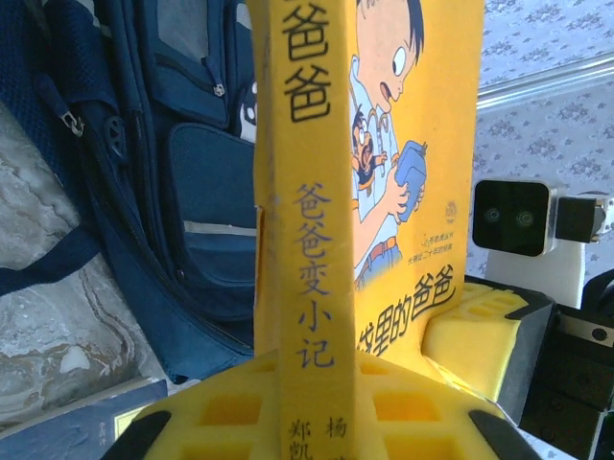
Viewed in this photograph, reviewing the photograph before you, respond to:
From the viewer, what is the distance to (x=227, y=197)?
365 mm

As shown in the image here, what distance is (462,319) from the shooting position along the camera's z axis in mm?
152

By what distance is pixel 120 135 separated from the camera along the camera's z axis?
27.0 centimetres

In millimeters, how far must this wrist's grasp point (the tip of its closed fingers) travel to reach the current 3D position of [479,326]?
86

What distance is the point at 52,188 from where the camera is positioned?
27.1 cm

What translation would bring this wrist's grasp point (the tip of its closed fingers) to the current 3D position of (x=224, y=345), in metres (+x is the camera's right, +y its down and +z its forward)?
(-0.074, 0.062, 0.224)

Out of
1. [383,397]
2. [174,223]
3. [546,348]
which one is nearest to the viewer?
[383,397]

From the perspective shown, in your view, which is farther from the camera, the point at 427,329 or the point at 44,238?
the point at 44,238

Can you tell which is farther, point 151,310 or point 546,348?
point 151,310

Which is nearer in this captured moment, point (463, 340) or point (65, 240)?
point (463, 340)

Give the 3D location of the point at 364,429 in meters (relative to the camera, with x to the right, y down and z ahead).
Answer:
(0.008, 0.030, 0.056)

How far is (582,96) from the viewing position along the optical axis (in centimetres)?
73.6

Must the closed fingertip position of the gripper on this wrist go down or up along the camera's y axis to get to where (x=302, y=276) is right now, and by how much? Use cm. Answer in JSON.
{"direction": "up", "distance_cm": 2.9}

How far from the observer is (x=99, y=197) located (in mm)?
267

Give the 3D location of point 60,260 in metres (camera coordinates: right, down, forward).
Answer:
(-0.178, 0.021, 0.264)

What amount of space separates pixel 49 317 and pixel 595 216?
1.105ft

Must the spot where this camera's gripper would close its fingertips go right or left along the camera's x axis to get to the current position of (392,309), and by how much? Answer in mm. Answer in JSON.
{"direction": "right", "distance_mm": 27}

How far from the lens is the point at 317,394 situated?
2.03 inches

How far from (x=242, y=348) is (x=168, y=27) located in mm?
302

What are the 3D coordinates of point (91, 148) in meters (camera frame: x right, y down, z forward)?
(-0.153, -0.057, 0.259)

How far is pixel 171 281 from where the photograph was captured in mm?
284

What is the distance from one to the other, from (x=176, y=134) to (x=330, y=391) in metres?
0.311

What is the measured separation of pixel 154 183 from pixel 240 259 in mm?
105

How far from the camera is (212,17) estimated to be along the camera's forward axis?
0.409 m

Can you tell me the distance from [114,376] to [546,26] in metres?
0.784

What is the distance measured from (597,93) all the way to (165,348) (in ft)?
2.872

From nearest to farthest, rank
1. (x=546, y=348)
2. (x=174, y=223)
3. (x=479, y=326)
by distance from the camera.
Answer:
(x=479, y=326) → (x=546, y=348) → (x=174, y=223)
